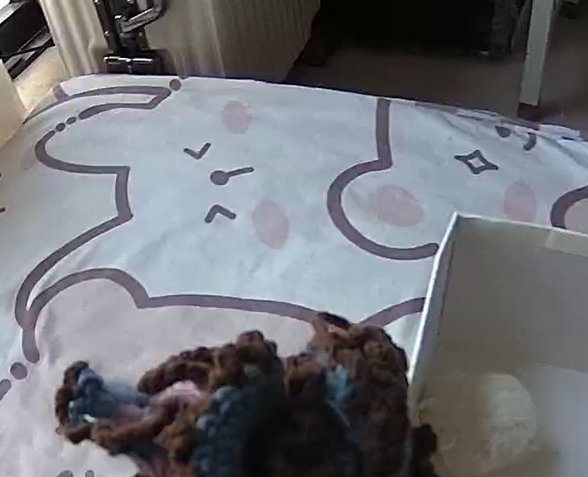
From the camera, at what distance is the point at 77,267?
49.3cm

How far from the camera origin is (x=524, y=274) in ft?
1.118

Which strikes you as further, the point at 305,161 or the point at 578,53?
the point at 578,53

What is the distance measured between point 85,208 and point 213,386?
18.40 inches

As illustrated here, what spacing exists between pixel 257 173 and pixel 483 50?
556 millimetres

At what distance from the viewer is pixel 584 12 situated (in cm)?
106.8

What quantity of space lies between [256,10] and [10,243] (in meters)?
0.389

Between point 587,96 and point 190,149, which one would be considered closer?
point 190,149

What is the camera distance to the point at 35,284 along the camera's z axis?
1.598ft

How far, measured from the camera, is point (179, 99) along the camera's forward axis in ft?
2.060

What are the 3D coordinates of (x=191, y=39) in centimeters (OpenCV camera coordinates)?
(-10.7, -21.2, 66.5)

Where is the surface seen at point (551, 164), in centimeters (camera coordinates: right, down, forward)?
(21.8, -6.7, 52.4)

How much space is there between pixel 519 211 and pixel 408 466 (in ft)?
1.375

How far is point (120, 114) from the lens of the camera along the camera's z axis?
62.9 centimetres

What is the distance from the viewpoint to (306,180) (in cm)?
53.5

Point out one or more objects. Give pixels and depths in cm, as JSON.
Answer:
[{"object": "cream yarn ball", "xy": [485, 419], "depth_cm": 32.0}]

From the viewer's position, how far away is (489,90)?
89.8cm

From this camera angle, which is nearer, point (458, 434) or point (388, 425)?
point (388, 425)
